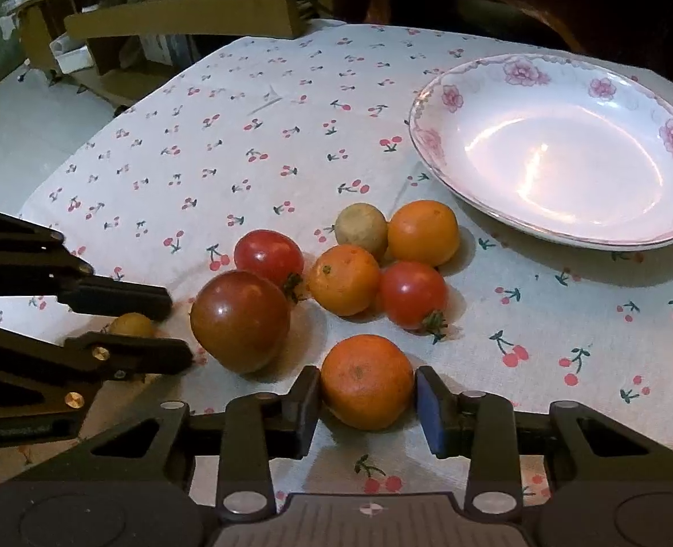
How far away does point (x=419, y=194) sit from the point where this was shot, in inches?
Around 8.9 in.
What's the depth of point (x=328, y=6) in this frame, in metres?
Around 0.402 m.
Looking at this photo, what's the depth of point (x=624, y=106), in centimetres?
Around 22.1 cm.
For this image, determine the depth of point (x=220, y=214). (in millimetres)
Around 246 mm.
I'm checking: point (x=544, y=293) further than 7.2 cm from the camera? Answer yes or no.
Yes.
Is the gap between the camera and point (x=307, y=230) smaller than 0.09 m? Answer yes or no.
No.
